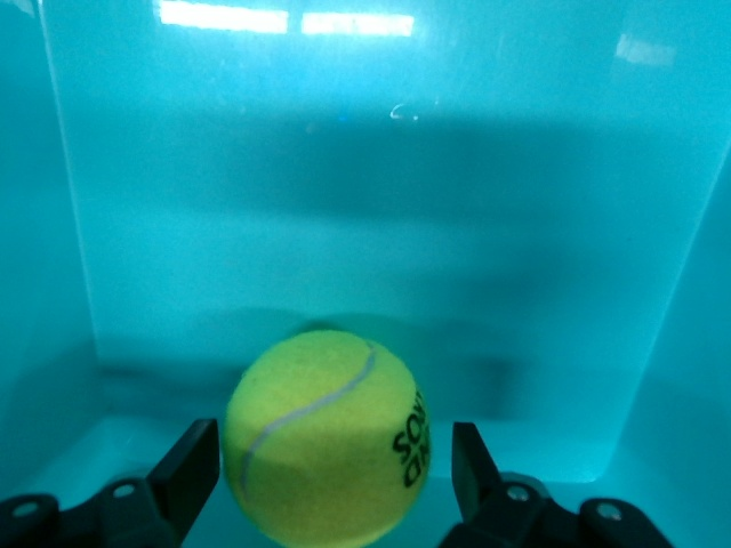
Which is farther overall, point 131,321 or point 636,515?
point 131,321

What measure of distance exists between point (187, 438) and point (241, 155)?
0.306 feet

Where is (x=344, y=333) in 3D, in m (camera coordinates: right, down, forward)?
(-0.009, 0.021, 0.161)

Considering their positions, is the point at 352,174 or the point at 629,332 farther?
the point at 629,332

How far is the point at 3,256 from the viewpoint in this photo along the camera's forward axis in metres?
0.131

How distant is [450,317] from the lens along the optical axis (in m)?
0.176

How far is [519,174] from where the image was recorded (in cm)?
15.5

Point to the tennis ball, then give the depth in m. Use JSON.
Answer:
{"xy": [328, 449], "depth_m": 0.128}

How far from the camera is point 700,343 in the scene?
0.162 metres

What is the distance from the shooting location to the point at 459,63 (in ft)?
0.464

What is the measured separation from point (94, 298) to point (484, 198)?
15.1 cm

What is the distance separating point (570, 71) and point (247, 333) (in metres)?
0.149

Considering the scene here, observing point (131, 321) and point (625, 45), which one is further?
point (131, 321)

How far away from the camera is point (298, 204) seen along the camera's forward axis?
0.157 m

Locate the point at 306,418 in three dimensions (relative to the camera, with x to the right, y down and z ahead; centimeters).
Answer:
(-1.8, 4.2, 12.9)

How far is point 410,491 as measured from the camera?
138 millimetres

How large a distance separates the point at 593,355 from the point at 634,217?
6.0cm

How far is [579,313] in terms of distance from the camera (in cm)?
17.7
